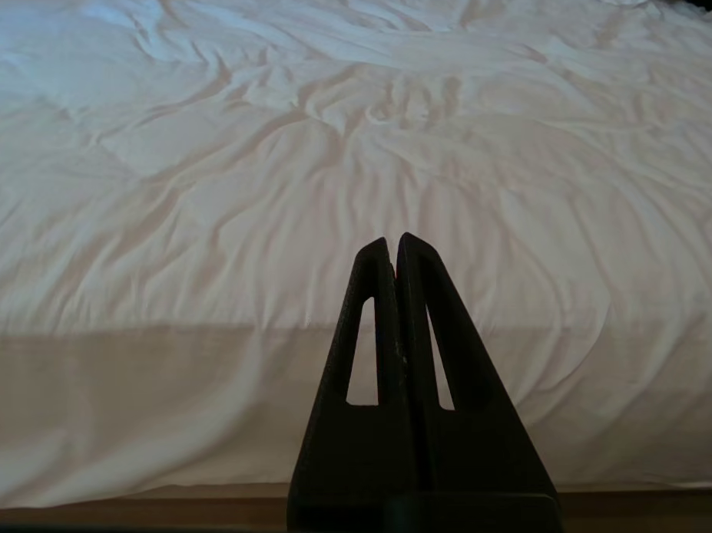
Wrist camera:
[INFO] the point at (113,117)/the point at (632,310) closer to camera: The point at (632,310)
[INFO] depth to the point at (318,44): 740 millimetres
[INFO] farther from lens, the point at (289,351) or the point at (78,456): The point at (78,456)
